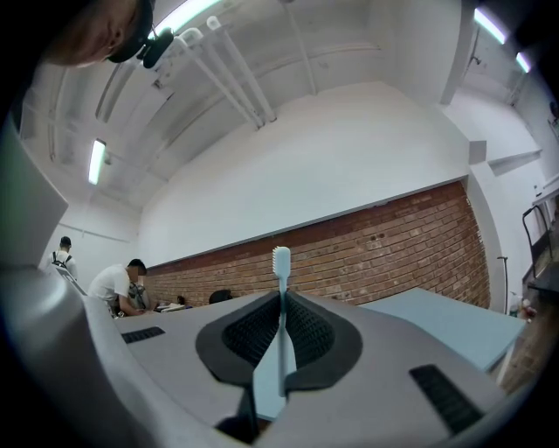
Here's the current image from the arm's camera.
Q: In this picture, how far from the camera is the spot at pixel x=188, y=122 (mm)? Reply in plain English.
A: From the lens, the spot at pixel x=188, y=122 is about 1454 millimetres away.
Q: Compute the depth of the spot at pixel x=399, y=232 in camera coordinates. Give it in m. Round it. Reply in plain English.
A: Relative to the camera, the spot at pixel x=399, y=232 sits at a depth of 0.82 metres.
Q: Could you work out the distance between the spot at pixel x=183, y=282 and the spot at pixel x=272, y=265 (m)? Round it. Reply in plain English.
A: The vector from the spot at pixel x=183, y=282 to the spot at pixel x=272, y=265 has a length of 1.47 metres.
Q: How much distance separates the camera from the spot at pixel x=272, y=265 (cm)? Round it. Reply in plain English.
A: Along the camera's viewing axis, the spot at pixel x=272, y=265 is 114 centimetres out.
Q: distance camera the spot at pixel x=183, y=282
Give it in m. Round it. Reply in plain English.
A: The depth of the spot at pixel x=183, y=282 is 1.57 metres.
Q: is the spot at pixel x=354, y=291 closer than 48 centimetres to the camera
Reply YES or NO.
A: NO
